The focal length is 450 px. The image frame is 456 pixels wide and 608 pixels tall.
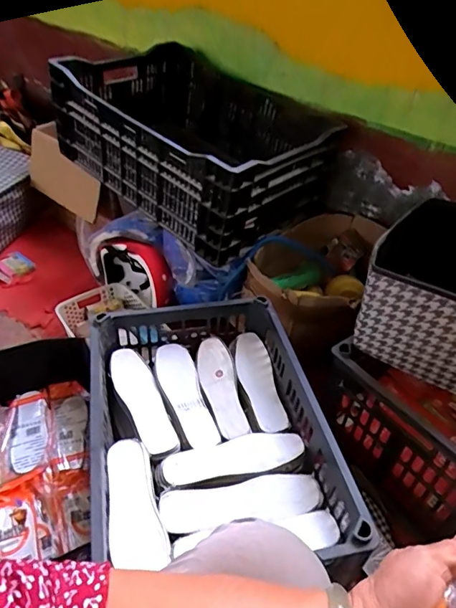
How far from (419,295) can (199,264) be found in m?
0.53

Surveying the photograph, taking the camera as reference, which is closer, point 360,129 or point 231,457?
point 231,457

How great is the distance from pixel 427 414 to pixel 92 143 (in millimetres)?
974

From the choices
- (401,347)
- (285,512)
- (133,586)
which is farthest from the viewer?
(401,347)

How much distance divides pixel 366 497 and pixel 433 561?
623 millimetres

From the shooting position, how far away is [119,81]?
1.21 metres

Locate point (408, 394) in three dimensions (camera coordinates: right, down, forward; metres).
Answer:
(0.389, 0.196, 0.981)

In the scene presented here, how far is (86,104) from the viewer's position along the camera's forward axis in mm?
1022

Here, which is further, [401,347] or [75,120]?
[75,120]

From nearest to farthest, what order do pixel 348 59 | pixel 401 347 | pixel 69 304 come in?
pixel 401 347 < pixel 348 59 < pixel 69 304

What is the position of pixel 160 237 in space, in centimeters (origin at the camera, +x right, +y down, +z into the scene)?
(-17.6, -17.2, 118.1)

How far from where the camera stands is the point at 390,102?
1.02 m

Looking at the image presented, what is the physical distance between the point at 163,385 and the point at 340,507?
0.36 meters

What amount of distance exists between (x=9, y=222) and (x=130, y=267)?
48.0 cm

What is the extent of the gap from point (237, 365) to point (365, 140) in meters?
0.63

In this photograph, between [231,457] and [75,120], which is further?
[75,120]

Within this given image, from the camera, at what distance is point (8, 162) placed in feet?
4.85

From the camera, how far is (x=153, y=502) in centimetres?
66.6

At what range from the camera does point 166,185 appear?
3.202 ft

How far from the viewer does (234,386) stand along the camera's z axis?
2.782 feet

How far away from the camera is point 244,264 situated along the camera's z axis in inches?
39.92

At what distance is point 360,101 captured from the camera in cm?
106.7

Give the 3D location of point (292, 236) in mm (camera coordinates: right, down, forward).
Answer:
(156, -163, 1108)
